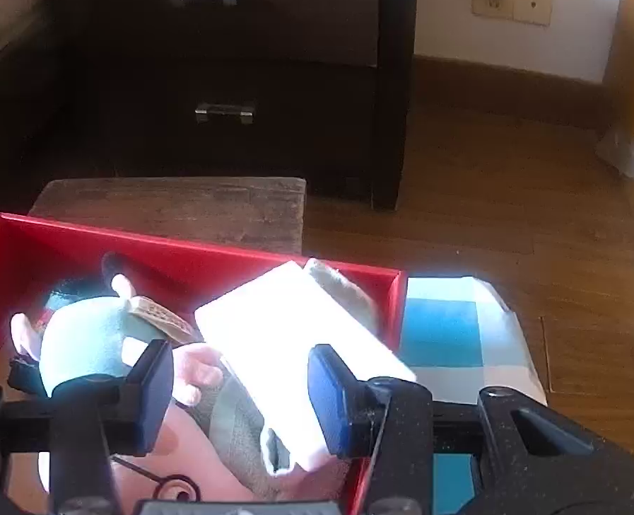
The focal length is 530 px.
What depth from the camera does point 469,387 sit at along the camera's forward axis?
30.2 cm

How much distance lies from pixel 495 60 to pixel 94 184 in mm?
845

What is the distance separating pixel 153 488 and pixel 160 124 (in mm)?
672

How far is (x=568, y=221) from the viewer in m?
0.82

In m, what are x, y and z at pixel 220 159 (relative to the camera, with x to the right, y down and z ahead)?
(-0.147, -0.151, 0.797)

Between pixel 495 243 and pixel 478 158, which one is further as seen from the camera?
pixel 478 158

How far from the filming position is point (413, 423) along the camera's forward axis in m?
0.08

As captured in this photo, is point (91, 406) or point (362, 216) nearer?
point (91, 406)

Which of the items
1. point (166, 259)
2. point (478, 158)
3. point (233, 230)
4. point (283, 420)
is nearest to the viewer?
point (283, 420)

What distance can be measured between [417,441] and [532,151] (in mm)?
1004

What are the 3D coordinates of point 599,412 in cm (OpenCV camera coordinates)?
(35.6, 19.2, 57.0)

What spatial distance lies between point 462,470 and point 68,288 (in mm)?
252

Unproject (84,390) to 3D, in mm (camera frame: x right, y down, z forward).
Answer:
(-41, 24, 86)

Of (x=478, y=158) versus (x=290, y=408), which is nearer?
(x=290, y=408)

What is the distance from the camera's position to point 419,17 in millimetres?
952

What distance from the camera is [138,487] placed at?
0.18 m

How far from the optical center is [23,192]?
26.69 inches

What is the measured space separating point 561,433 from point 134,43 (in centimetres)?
73.3

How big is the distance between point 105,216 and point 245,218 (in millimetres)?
128

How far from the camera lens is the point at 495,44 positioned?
3.160 feet

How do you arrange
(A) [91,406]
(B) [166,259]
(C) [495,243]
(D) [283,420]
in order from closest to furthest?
(A) [91,406] → (D) [283,420] → (B) [166,259] → (C) [495,243]

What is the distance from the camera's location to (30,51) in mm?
631

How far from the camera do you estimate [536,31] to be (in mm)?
927
